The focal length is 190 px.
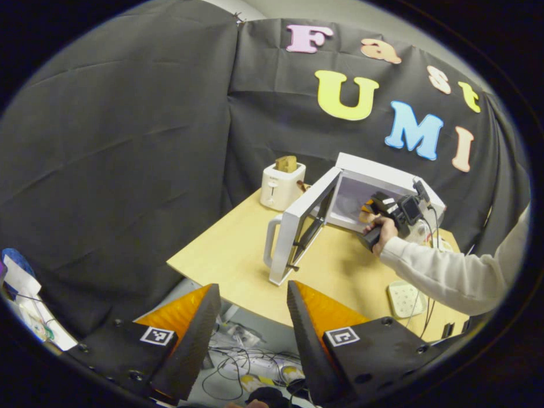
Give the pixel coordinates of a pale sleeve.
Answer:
[454, 273]

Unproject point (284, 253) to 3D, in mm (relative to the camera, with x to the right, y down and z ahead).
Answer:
(30, 130, 412)

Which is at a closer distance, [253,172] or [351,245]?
[351,245]

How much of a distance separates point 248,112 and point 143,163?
27.55 inches

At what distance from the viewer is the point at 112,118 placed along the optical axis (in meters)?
0.437

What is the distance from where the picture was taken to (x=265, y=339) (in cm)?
95.7

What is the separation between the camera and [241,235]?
66.6cm

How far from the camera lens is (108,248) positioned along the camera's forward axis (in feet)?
1.977

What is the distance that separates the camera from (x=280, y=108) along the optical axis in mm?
956

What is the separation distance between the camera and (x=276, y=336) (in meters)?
0.987

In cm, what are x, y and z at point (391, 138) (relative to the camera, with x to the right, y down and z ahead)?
(71.9, -43.4, 86.6)

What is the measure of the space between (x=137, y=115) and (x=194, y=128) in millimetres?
345

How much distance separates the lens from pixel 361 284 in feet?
1.627

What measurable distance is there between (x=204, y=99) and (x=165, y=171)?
0.492 metres

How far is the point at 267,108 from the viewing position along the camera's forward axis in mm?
968

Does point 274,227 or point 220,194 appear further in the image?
point 220,194

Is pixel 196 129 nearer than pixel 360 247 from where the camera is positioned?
No

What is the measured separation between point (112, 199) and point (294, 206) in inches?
29.81
